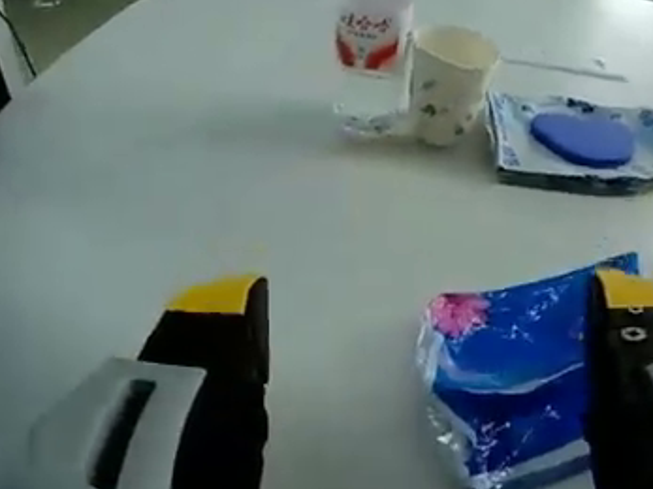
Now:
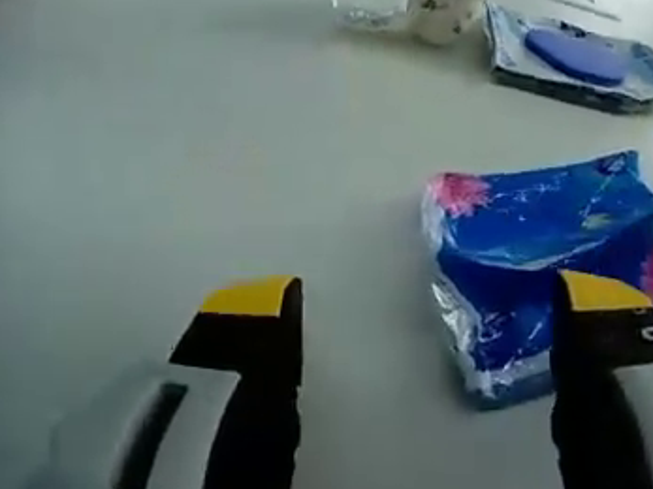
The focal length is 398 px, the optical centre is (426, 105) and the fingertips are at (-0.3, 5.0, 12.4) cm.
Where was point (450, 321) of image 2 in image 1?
[445, 441]
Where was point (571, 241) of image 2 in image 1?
[561, 363]
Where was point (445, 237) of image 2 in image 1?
[441, 365]
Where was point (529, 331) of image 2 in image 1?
[521, 437]
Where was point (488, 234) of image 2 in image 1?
[484, 357]
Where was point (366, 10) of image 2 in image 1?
[366, 117]
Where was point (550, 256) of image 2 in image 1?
[539, 377]
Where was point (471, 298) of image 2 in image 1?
[466, 417]
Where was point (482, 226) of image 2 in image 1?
[480, 348]
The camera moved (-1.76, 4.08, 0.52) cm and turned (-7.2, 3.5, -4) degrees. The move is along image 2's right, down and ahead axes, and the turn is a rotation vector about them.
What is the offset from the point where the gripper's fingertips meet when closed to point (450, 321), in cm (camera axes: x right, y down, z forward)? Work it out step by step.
Match in image 1: (445, 441)
Lens distortion: large, but it has little effect on this depth
With the camera's turn undone = (445, 441) rotated by (7.2, -3.5, 4) degrees = (400, 363)
Disparity in x = 400 - 450 = -50 px
Pixels from centre = 400 - 426 = -26 px
Depth = (focal length × move right - pixels from centre × move ahead) / disparity = (398 × (-1.76) - (-26) × 0.52) / (-50) = (-700.48 - (-13.52)) / (-50) = -686.96 / (-50) = 13.7 cm
Right of the camera ≈ 0.9 cm
Down from the camera ≈ 8.3 cm
Offset = (right, down, depth) - fingertips = (0.9, 8.3, 13.7) - (-0.3, 5.0, 12.4) = (1.2, 3.3, 1.3) cm
Between the fingers? no
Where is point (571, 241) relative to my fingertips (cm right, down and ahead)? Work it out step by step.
Match in image 1: (561, 363)
Lens distortion: too large to triangulate
Estimated depth ≈ 15.1 cm
Right of the camera ≈ 6.0 cm
Down from the camera ≈ 5.7 cm
Offset = (right, down, depth) - fingertips = (6.0, 5.7, 15.1) - (-0.3, 5.0, 12.4) = (6.3, 0.7, 2.7) cm
Between the fingers? no
